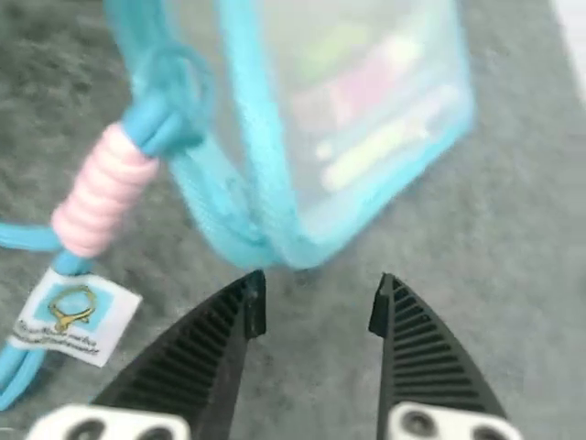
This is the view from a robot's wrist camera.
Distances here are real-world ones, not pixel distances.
<question>distance between the point at (70, 308) and the point at (5, 113)?</question>
<answer>About 0.07 m.</answer>
<question>Okay, the point at (37, 167) versus the point at (386, 137): which one's closer to the camera?</question>
<answer>The point at (37, 167).</answer>
<question>Please estimate how far the point at (37, 167) lies from the point at (361, 225).</question>
<answer>About 0.14 m.</answer>
<question>Report the depth value at the point at (497, 292).</question>
<answer>About 0.27 m.</answer>
<question>Determine the distance from the point at (386, 137) to the point at (497, 292).</question>
<answer>About 0.13 m.</answer>
<question>between the point at (70, 308) and the point at (361, 225) which is further from camera</question>
<answer>The point at (361, 225).</answer>
<question>Report the depth value at the point at (5, 113).</question>
<answer>About 0.14 m.</answer>
<question>What is the depth value of the point at (268, 366)?</question>
<answer>About 0.19 m.</answer>
